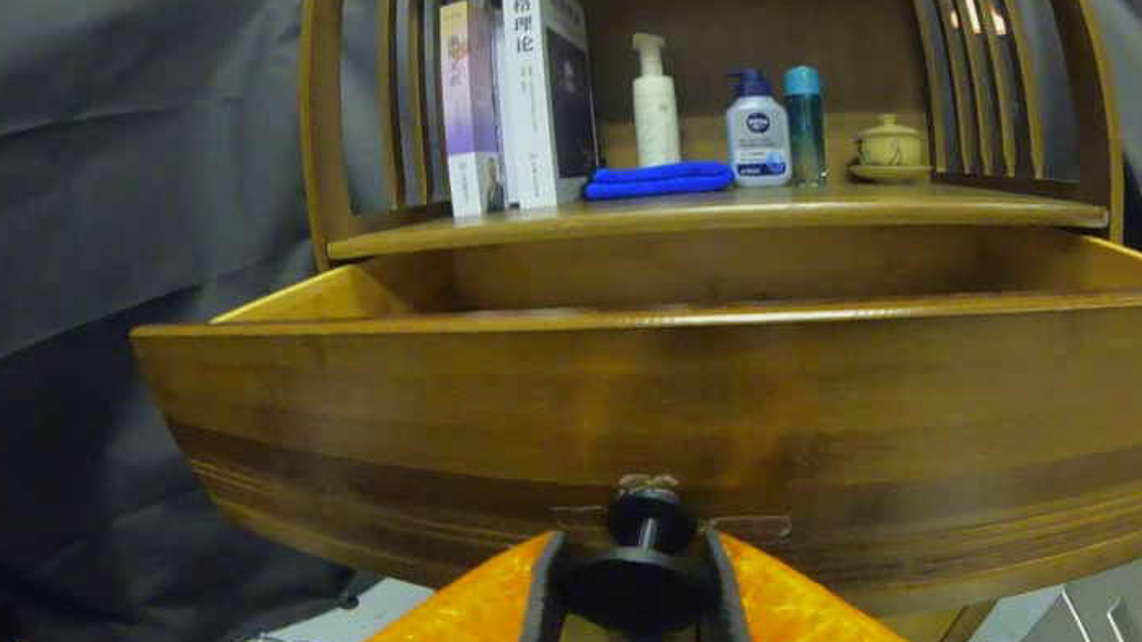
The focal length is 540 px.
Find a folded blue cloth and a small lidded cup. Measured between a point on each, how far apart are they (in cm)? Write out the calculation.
Folded blue cloth: pixel (662, 185), depth ≈ 45.2 cm
Small lidded cup: pixel (891, 149), depth ≈ 46.1 cm
Difference across the image ≈ 23.3 cm
Depth difference = 46.1 - 45.2 = 0.9 cm
Total distance = sqrt(difference across the image^2 + depth difference^2) = sqrt(23.3^2 + 0.9^2) = 23.3 cm
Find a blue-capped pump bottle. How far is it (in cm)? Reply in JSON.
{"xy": [758, 133], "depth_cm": 47.0}
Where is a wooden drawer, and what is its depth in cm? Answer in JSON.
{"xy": [718, 407], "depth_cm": 14.1}
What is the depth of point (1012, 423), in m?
0.129
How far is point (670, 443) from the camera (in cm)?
14.8
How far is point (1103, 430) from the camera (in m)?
0.125
